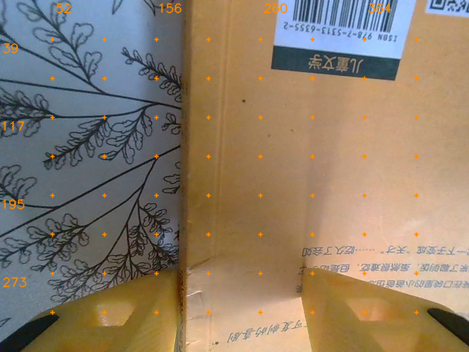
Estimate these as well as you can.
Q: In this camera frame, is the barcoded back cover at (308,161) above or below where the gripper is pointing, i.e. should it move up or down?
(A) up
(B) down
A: (A)
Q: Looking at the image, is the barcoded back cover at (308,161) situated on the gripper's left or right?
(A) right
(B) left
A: (A)
